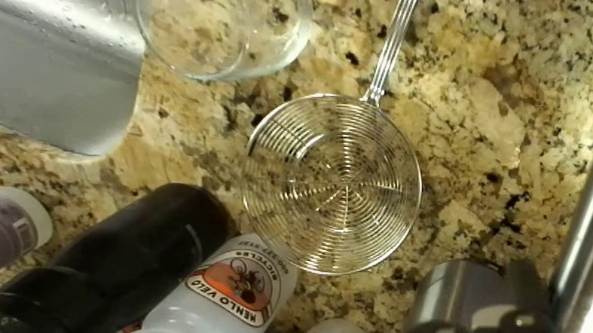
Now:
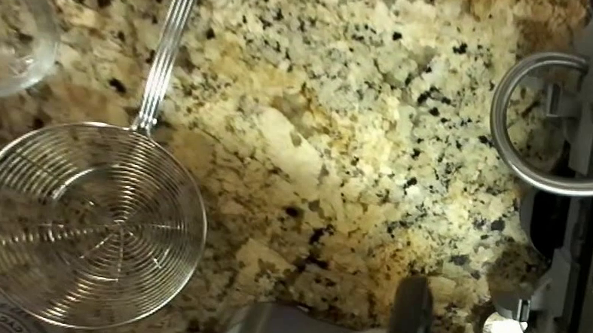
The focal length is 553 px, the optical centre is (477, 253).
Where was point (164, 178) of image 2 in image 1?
[384, 143]
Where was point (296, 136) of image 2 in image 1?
[503, 106]
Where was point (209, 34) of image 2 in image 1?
[433, 8]
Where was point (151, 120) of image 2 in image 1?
[380, 91]
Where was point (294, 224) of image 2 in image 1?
[493, 190]
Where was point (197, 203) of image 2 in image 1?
[410, 165]
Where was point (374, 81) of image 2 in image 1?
[585, 52]
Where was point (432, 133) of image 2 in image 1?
out of view
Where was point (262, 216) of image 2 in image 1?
[465, 180]
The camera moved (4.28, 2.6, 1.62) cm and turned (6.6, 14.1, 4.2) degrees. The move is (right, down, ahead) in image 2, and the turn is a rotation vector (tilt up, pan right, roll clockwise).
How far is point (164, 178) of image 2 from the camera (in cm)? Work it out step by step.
Match in image 1: (384, 143)
Lens distortion: small
With the camera's turn undone = (384, 143) rotated by (-6.6, -14.1, -4.2) degrees = (231, 215)
Shift in x = 231 - 164 = 67 px
Pixels from centre = 231 - 477 = -246 px
Depth = (focal length · move right - pixels from centre · move ahead) / shift = (553 · 4.28 - (-246) · 1.62) / 67 = (2366.84 - (-398.52)) / 67 = 2765.36 / 67 = 41.3 cm
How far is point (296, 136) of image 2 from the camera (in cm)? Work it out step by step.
Match in image 1: (503, 106)
Lens distortion: small
With the camera's turn undone = (503, 106) rotated by (-6.6, -14.1, -4.2) degrees = (358, 174)
Shift in x = 358 - 296 = 62 px
Pixels from centre = 358 - 477 = -119 px
Depth = (focal length · move right - pixels from centre · move ahead) / shift = (553 · 4.28 - (-119) · 1.62) / 62 = (2366.84 - (-192.78)) / 62 = 2559.62 / 62 = 41.3 cm
